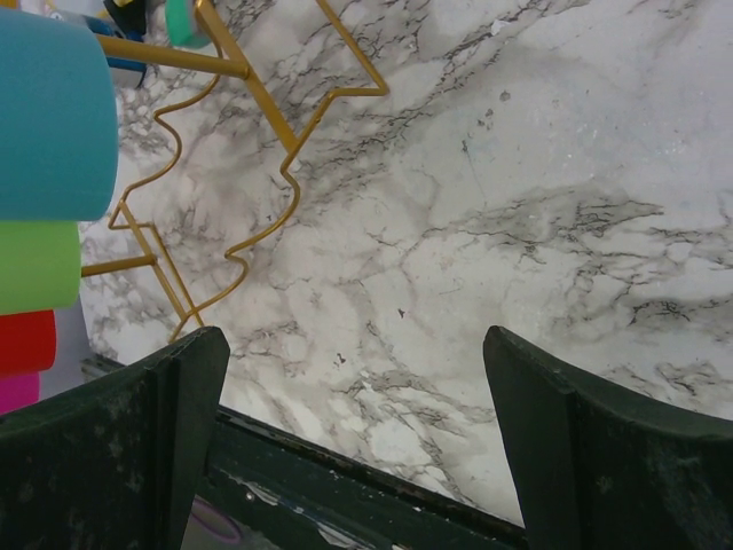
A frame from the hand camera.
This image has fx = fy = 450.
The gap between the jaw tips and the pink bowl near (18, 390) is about 29.5 centimeters.
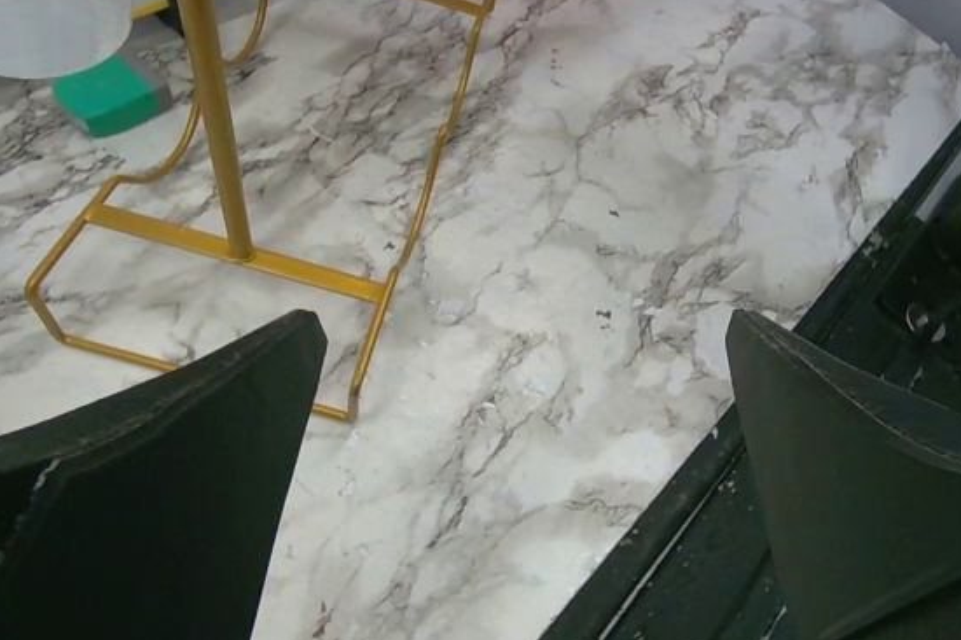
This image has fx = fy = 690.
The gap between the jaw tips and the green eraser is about 37.2 centimeters.
